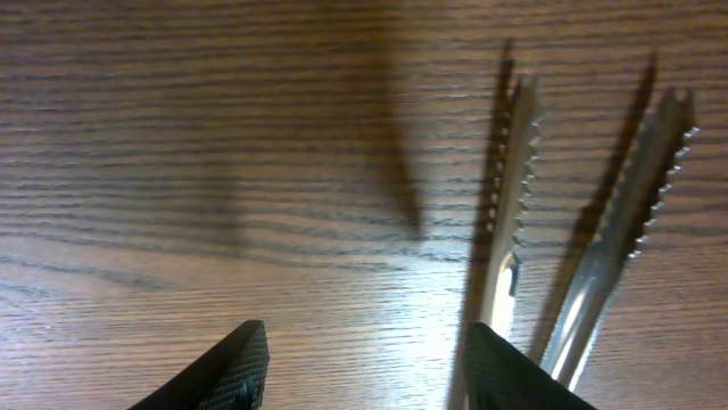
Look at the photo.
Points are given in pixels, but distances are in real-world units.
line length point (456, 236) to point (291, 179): 5.5 cm
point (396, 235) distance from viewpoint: 11.7 cm
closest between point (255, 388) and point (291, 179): Point (255, 388)
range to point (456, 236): 11.8 cm
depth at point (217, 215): 11.2 cm
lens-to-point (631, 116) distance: 10.7 cm
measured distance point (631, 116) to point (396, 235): 7.8 cm
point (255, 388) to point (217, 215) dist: 5.1 cm
